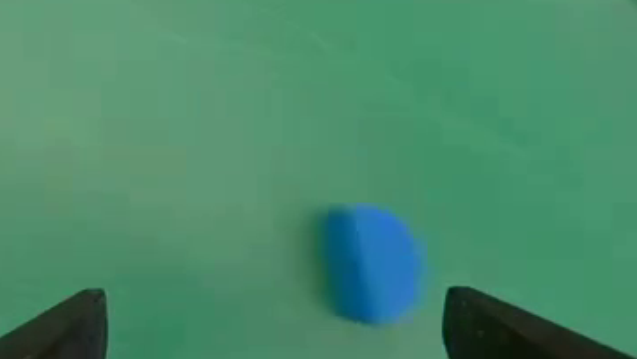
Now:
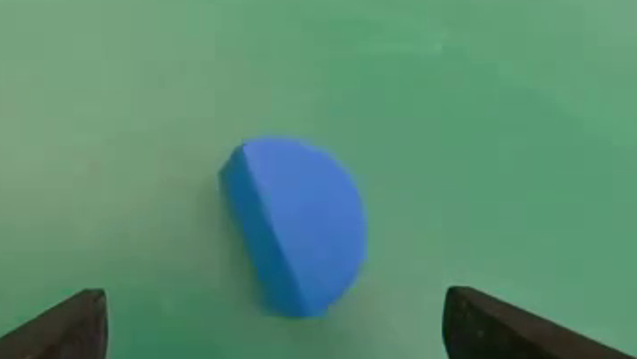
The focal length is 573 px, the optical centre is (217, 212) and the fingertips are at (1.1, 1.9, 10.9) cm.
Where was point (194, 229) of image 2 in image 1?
[288, 258]
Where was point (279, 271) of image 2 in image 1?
[359, 294]
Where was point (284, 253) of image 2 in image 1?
[367, 284]
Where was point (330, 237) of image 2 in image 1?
[399, 272]
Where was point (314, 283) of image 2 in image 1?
[384, 304]
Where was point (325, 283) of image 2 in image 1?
[392, 305]
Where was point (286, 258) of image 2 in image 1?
[368, 287]
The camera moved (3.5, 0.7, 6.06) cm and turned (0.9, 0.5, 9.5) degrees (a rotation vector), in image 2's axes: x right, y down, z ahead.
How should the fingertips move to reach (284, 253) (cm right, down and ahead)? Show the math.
Match in image 1: (367, 284)
Lens distortion: small
Corrected for the turn = (367, 284) rotated by (-0.9, -0.5, -9.5) degrees = (373, 268)
Shift in x = 373 - 284 = 89 px
Pixels from centre = 373 - 217 = 156 px
Depth = (focal length * move right - pixels from centre * move ahead) / shift = (573 * 3.5 - 156 * 6.06) / 89 = (2005.5 - 945.36) / 89 = 1060.14 / 89 = 11.9 cm
Right of the camera = (x - centre x) * depth / focal length = (284 - 217) * 11.9 / 573 = 1.4 cm
Down from the camera = (y - centre y) * depth / focal length = (253 - 212) * 11.9 / 573 = 0.9 cm
From the fingertips = (right, down, depth) - fingertips = (1.4, 0.9, 11.9) - (1.1, 1.9, 10.9) = (0.3, -1.0, 1.0) cm
Is that point where the fingertips would close? maybe
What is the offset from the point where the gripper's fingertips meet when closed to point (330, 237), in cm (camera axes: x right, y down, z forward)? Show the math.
Match in image 1: (399, 272)
Lens distortion: small
Corrected for the turn = (399, 272) rotated by (-0.9, -0.5, -9.5) degrees = (402, 250)
Shift in x = 402 - 330 = 72 px
Pixels from centre = 402 - 217 = 185 px
Depth = (focal length * move right - pixels from centre * move ahead) / shift = (573 * 3.5 - 185 * 6.06) / 72 = (2005.5 - 1121.1) / 72 = 884.4 / 72 = 12.3 cm
Right of the camera = (x - centre x) * depth / focal length = (330 - 217) * 12.3 / 573 = 2.4 cm
Down from the camera = (y - centre y) * depth / focal length = (237 - 212) * 12.3 / 573 = 0.5 cm
From the fingertips = (right, down, depth) - fingertips = (2.4, 0.5, 12.3) - (1.1, 1.9, 10.9) = (1.3, -1.4, 1.4) cm
Is that point where the fingertips would close? no
